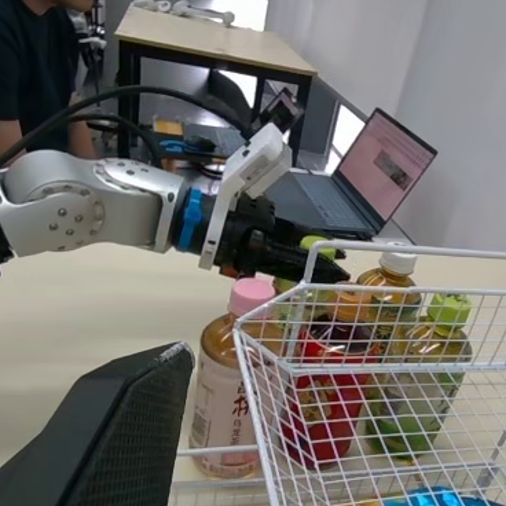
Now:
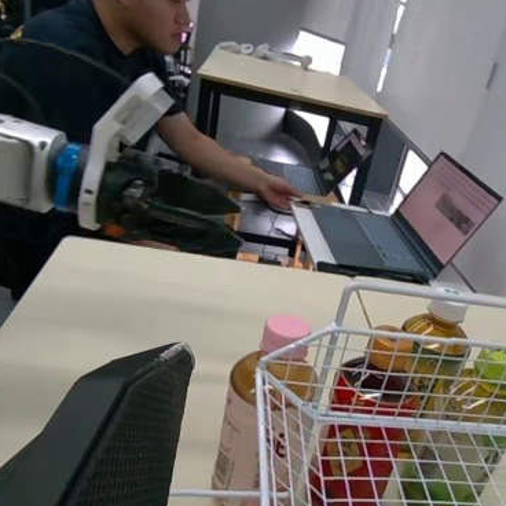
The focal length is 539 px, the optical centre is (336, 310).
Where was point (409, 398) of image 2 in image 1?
[373, 345]
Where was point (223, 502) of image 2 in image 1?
[202, 461]
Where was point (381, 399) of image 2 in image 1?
[348, 349]
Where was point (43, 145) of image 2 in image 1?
moved
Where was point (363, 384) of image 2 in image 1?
[332, 336]
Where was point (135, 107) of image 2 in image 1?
moved
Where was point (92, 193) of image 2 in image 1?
moved
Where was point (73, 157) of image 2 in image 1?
moved
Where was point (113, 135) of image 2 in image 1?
moved
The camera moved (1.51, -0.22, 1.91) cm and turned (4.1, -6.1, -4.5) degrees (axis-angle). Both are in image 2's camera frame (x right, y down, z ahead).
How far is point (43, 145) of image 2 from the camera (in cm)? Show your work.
Same point in image 1: it moved, so can't triangulate
Depth ≈ 37.8 cm
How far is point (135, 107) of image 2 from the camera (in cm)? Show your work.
Same point in image 1: it moved, so can't triangulate
Depth ≈ 37.4 cm
